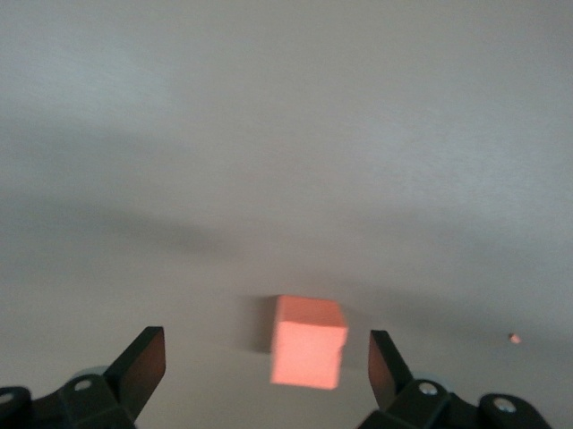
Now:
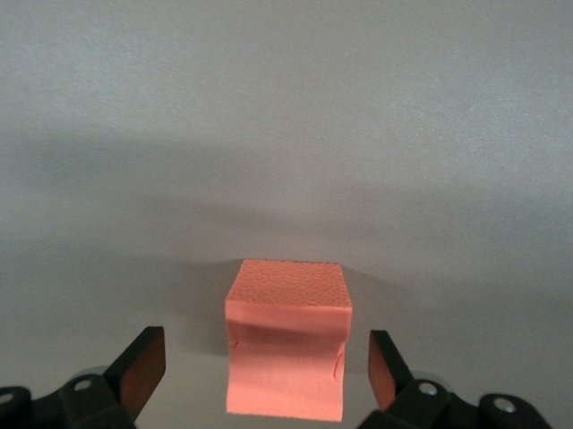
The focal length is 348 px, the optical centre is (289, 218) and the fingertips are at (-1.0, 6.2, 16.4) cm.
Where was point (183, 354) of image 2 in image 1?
[236, 352]
